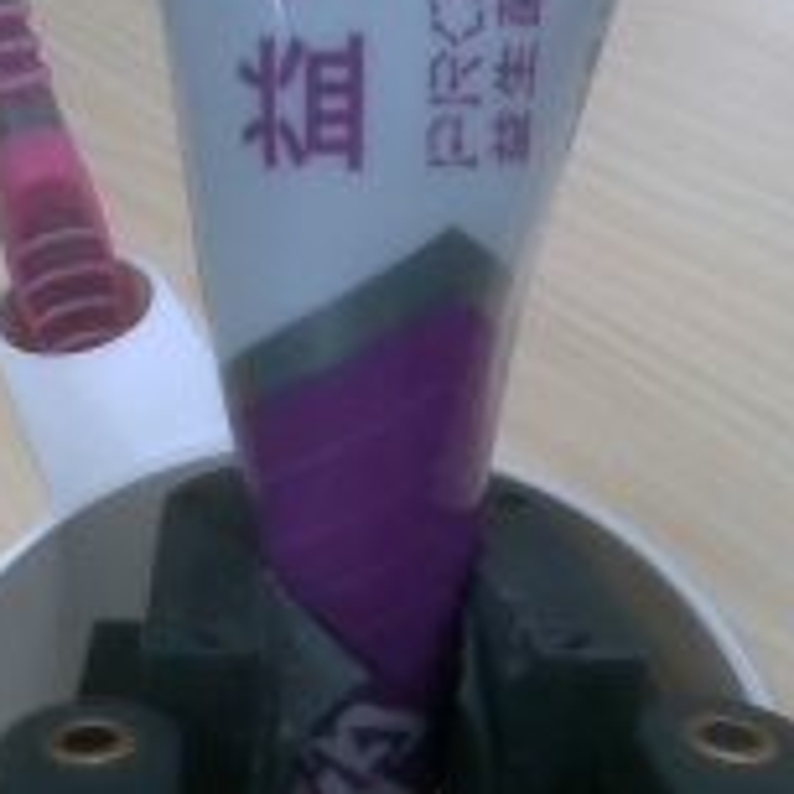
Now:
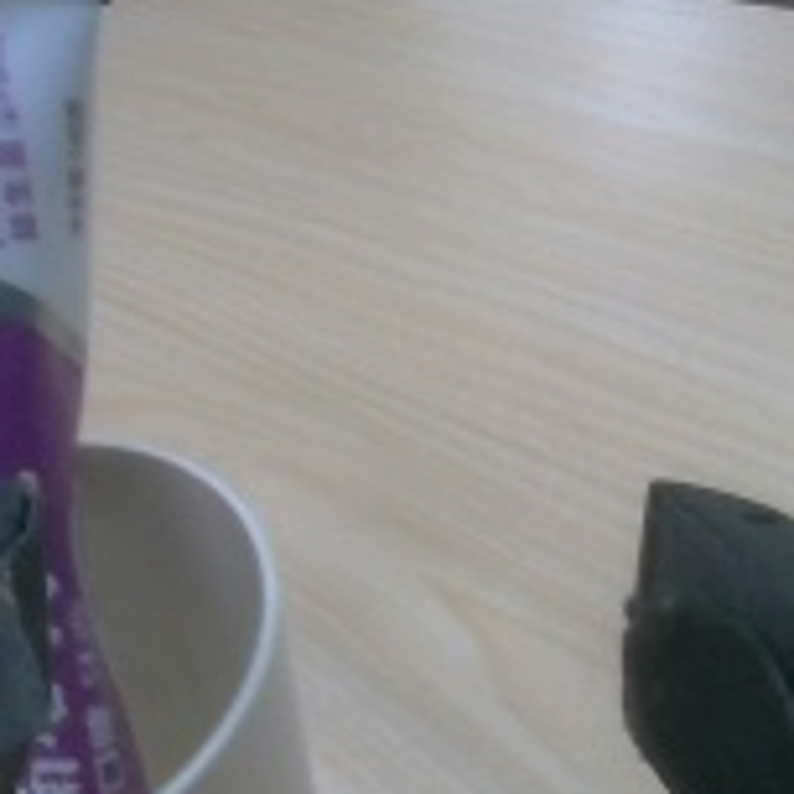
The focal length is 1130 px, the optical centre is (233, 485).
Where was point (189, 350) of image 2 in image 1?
hidden
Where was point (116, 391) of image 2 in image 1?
hidden
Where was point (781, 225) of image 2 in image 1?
out of view
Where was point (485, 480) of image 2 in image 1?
[778, 484]
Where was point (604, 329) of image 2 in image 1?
out of view
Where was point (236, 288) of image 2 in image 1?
hidden
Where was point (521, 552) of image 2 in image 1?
out of view
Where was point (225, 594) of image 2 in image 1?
hidden
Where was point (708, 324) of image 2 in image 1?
out of view
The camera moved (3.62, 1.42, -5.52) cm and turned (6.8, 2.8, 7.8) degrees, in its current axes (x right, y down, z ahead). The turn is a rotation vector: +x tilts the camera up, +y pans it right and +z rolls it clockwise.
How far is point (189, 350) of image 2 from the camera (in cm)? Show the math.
Match in image 1: hidden, so can't triangulate
Estimated depth ≈ 35.6 cm
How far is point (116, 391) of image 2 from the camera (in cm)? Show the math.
Match in image 1: hidden, so can't triangulate
Estimated depth ≈ 34.7 cm
